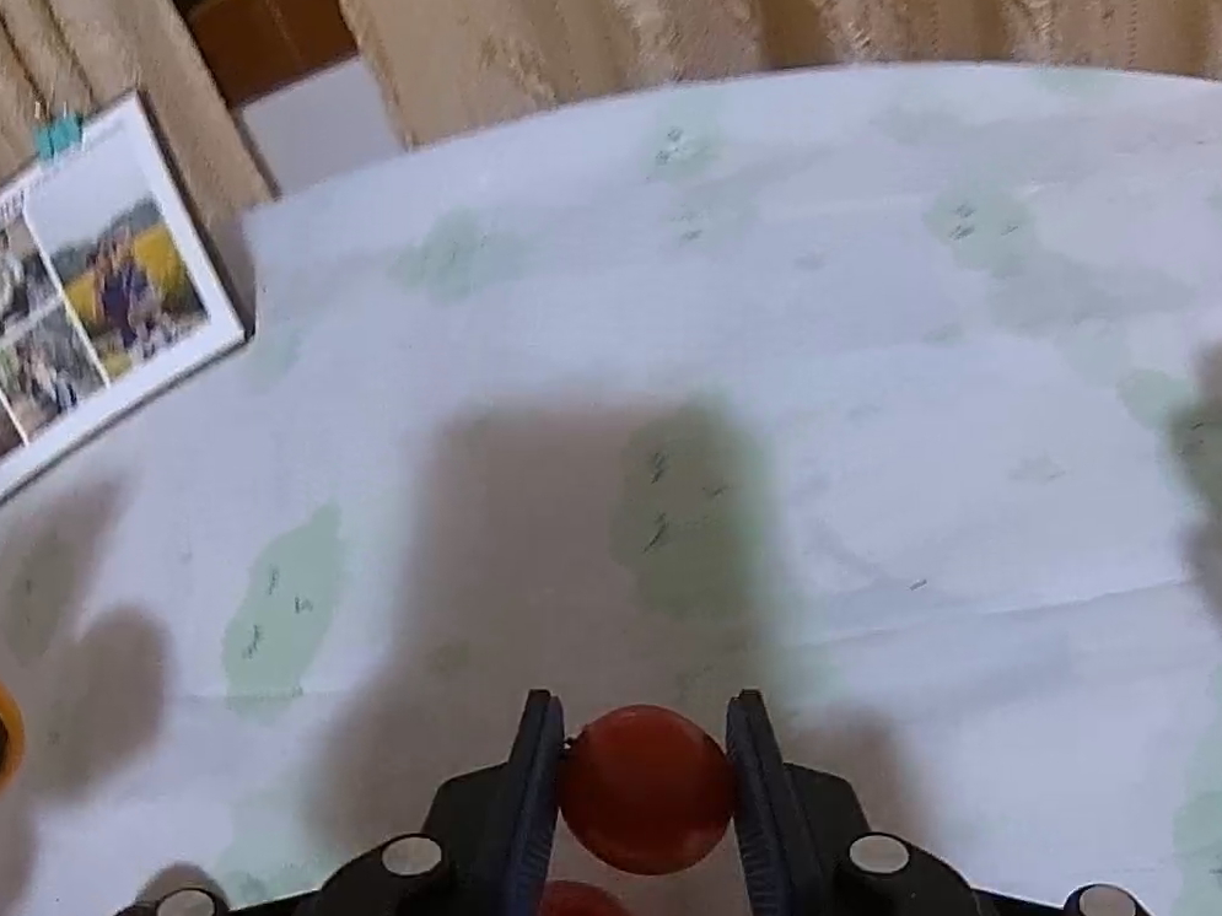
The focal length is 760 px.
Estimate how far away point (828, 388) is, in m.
0.209
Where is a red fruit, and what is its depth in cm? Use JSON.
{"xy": [642, 782], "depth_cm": 10.7}
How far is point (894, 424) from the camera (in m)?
0.195
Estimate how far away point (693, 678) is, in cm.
16.3
